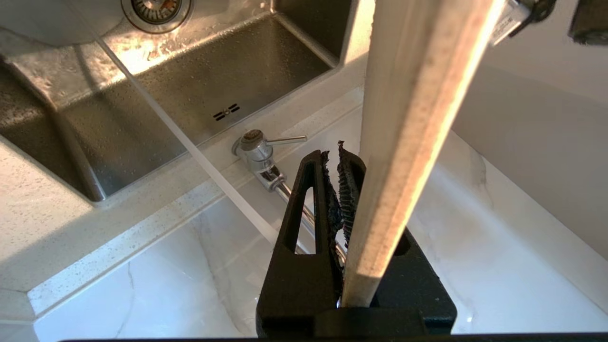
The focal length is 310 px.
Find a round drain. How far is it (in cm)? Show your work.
Pixel: (155, 15)
Endpoints: (126, 16), (185, 16)
Size in pixels = 185 - 126 = 59 px
Physical size ≈ 10.0 cm
Distance from the camera = focal length × physical size / size in pixels = 310 × 10.0 / 59 = 52.5 cm
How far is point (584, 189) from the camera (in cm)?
54.0
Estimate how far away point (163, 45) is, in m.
0.574
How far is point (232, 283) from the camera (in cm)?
51.6
